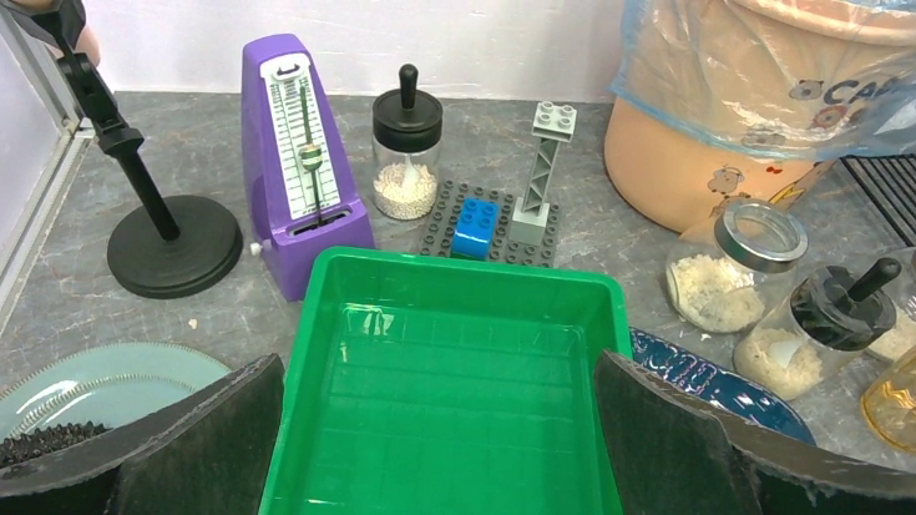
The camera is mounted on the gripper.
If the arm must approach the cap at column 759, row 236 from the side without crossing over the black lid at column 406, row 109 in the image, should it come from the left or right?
right

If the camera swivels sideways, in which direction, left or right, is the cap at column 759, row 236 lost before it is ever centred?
left

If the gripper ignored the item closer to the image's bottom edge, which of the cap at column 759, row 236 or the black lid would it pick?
the black lid

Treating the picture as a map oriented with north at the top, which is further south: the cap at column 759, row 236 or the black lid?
the cap

